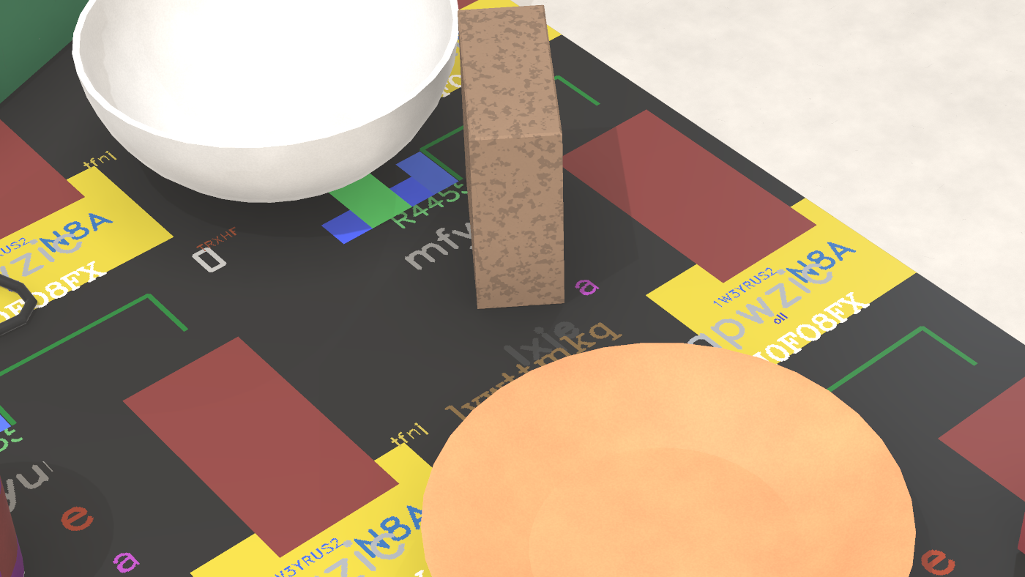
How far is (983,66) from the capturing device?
2507 millimetres

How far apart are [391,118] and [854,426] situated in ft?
0.74

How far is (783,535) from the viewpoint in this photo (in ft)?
2.54

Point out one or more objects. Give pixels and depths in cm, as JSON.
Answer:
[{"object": "box", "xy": [512, 156], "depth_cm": 81.9}]

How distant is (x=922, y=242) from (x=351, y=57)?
4.600ft

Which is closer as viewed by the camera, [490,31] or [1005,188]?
[490,31]

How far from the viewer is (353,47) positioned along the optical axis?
3.208 ft

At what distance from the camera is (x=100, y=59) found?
0.93 m

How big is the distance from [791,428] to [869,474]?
0.04m

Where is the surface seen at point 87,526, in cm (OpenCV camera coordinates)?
(-15.5, 8.7, 79.2)

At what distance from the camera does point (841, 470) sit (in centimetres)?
78.3

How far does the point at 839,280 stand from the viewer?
87.9 centimetres

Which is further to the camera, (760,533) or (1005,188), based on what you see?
(1005,188)

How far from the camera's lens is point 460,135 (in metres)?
0.95

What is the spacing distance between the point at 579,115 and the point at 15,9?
0.26 meters

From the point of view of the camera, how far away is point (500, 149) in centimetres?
81.6

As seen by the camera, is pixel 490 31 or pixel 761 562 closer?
pixel 761 562

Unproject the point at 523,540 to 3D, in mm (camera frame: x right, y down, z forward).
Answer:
(4, 90, 775)
